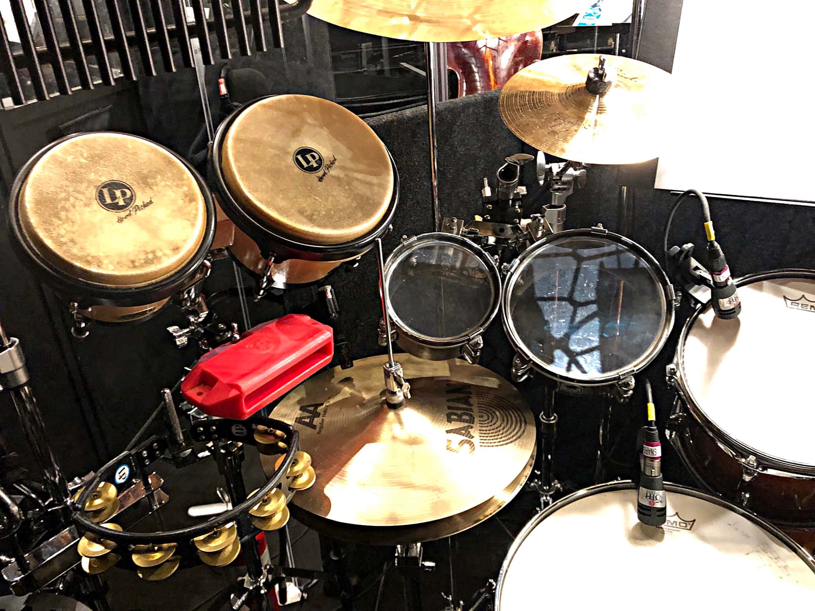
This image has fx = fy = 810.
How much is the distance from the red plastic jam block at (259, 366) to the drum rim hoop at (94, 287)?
about 8.3 in
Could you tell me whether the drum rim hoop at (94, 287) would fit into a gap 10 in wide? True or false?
true
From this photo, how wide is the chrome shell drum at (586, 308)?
about 8.5 in
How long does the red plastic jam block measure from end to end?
about 7.3 in
